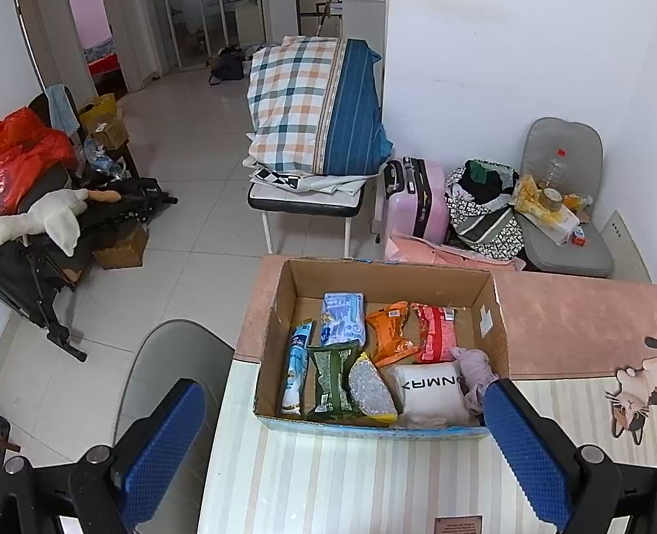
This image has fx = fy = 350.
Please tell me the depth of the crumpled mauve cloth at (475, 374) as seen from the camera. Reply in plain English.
Close to 42.0 centimeters.

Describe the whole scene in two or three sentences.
An open cardboard box holding several packets and a small white pouch sits on a table with a striped covering, with a gripper's two jaws in front of it. Behind the table is a tiled room with chairs piled with bedding, clothes and other household things. A suitcase stands near the white wall, and more bags and boxes are gathered on the left.

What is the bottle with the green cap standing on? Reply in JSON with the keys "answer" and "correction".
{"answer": "a grey chair, among other items", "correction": "The bottle's cap is red, not green."}

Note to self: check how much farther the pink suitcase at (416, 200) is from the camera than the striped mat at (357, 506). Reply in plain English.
70.2 centimeters, approximately.

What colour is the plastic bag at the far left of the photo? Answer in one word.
Red

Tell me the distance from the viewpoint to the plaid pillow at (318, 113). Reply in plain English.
That's 108.0 centimeters.

